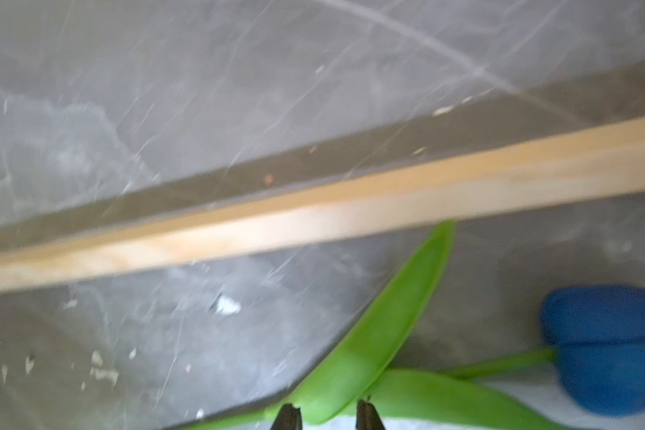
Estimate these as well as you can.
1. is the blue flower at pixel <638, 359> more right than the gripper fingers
yes
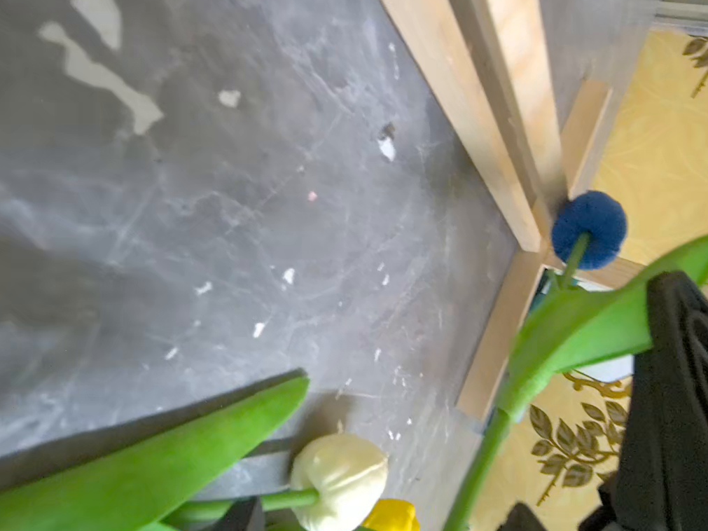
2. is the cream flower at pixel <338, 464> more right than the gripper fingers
no
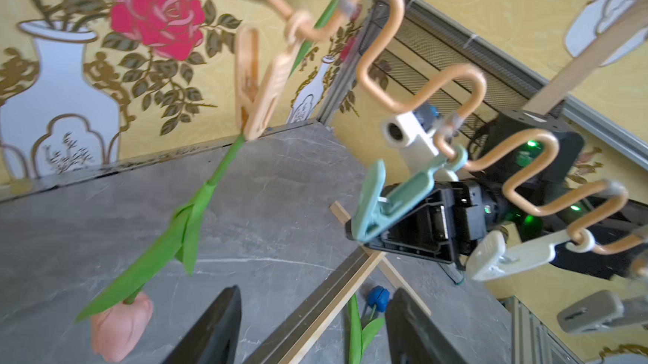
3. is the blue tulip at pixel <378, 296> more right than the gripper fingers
yes
